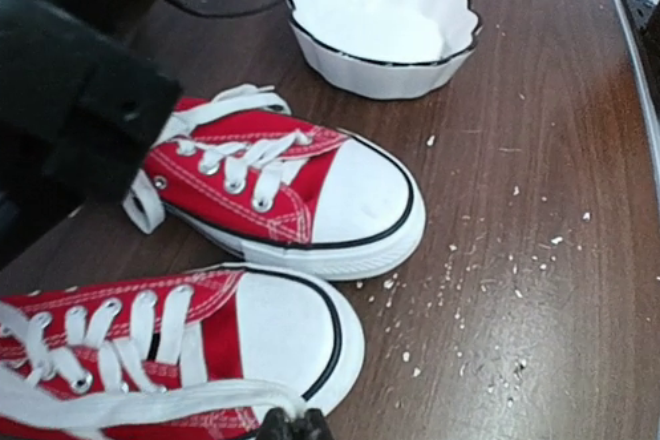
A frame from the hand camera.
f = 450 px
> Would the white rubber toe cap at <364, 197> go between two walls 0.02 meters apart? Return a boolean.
False
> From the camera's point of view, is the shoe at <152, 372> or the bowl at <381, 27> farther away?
The bowl
